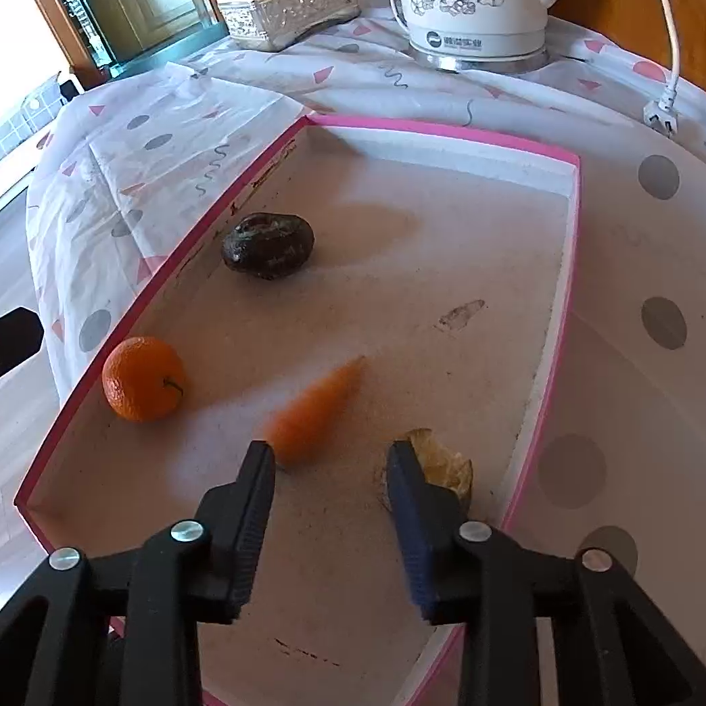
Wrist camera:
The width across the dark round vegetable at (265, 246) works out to 4.5 centimeters.
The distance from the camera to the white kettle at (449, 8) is 27.1 centimeters.
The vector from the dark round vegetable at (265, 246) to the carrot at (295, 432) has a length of 9.0 centimeters.
